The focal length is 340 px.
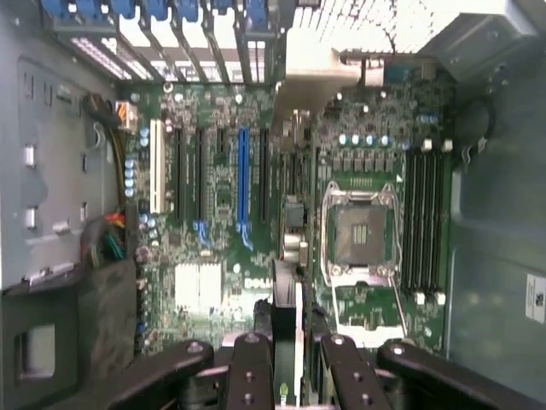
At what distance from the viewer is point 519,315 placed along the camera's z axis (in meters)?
0.239

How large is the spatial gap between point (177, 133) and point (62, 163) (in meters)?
0.108

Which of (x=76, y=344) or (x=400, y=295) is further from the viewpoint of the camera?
(x=400, y=295)

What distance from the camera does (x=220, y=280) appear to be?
0.327m

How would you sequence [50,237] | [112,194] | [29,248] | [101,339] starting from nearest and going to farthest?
[29,248] → [50,237] → [101,339] → [112,194]

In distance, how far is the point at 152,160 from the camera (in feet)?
1.025

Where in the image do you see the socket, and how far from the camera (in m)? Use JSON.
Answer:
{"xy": [358, 226], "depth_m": 0.332}

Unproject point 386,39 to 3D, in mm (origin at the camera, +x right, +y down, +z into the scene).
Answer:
(90, -134, 265)

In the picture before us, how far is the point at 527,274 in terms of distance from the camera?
233mm

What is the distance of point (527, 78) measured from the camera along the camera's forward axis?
0.232 meters

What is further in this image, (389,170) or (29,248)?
(389,170)

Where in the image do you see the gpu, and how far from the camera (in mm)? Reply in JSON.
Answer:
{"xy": [288, 289], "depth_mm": 136}

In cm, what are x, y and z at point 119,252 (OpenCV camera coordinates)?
(-13.8, 3.9, 30.3)

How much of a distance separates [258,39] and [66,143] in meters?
0.158

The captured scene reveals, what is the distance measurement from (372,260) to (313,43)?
26.1 cm

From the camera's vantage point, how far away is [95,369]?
0.790ft

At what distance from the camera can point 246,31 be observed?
0.215 metres

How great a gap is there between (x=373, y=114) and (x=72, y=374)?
12.75 inches

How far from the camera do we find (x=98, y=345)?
0.798ft
